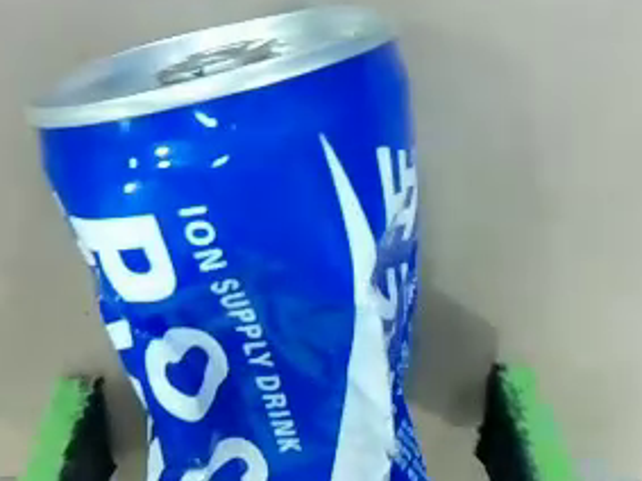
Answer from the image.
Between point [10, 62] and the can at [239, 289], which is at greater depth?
point [10, 62]
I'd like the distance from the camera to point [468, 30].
13.6 centimeters
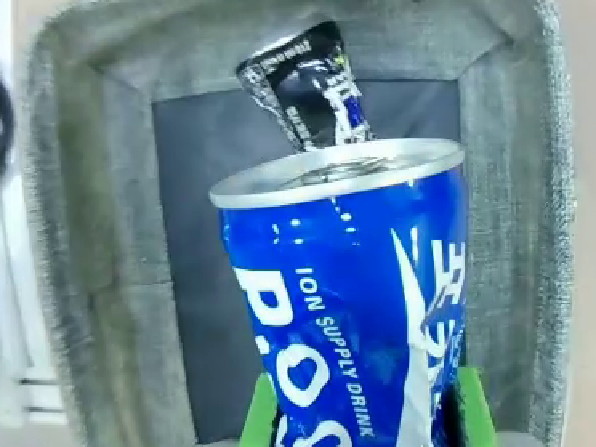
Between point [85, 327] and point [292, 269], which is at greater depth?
point [85, 327]
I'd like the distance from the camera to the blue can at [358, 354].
10.6 centimeters
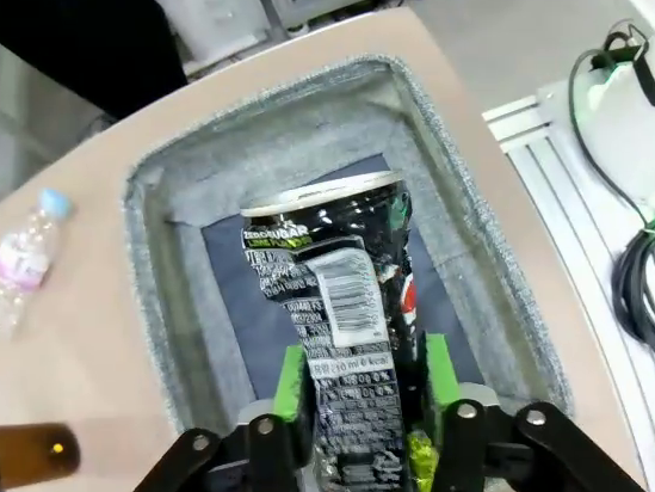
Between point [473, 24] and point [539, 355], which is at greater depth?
point [473, 24]
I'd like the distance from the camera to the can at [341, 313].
11.5 centimeters
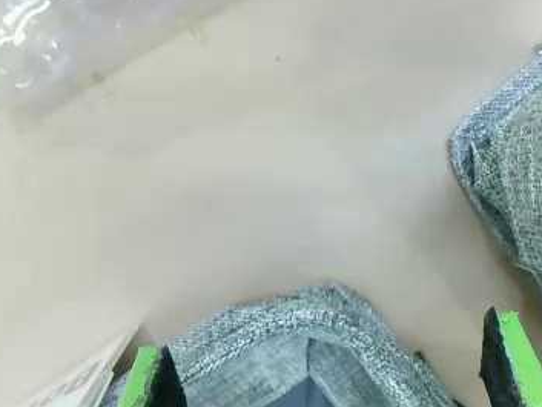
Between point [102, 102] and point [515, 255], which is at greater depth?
point [102, 102]
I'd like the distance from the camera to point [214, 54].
27.1 centimeters
